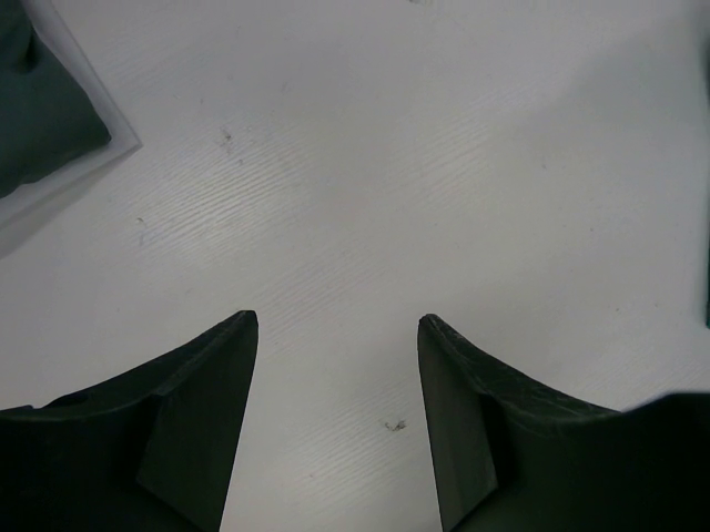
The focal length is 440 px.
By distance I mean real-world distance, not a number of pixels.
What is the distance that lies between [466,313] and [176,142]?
27.1 centimetres

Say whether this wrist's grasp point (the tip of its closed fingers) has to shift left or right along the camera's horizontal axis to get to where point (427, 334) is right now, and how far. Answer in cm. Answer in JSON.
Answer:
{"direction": "right", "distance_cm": 2.9}

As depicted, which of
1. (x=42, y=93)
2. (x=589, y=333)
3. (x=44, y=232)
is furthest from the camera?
(x=589, y=333)

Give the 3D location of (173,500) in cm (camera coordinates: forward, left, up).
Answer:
(8.3, 3.4, -4.4)

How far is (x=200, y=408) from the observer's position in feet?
0.32

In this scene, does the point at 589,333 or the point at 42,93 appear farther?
the point at 589,333

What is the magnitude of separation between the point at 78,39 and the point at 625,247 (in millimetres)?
477

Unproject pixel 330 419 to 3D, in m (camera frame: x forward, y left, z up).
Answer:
(0.355, 0.017, -0.120)

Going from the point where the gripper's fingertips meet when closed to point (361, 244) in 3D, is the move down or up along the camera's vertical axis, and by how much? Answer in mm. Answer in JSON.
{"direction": "up", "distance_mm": 40}

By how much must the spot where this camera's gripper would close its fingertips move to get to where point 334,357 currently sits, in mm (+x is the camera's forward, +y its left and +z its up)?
(204, 8, -52)

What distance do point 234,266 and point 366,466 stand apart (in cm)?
19.7

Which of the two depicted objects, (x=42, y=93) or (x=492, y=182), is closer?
(x=42, y=93)

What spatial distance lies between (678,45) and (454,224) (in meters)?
0.25

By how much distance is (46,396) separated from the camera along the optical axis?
0.34 metres

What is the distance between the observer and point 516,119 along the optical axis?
0.36m

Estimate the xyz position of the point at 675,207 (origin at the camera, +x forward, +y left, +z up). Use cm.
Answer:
(37.1, -28.2, 5.7)

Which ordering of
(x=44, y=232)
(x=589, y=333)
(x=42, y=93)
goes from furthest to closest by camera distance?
(x=589, y=333)
(x=44, y=232)
(x=42, y=93)

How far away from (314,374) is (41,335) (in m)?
0.22

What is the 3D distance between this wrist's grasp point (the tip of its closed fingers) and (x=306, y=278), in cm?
20.3

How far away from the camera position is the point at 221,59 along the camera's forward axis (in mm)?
341

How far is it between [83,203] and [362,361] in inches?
9.99

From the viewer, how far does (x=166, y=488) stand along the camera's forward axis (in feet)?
0.26

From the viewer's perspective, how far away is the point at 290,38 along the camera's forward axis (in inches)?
13.55

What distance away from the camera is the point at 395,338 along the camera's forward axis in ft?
1.17

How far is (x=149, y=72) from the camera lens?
33.7 centimetres

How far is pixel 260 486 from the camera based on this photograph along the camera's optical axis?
353 millimetres

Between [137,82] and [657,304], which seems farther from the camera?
[657,304]
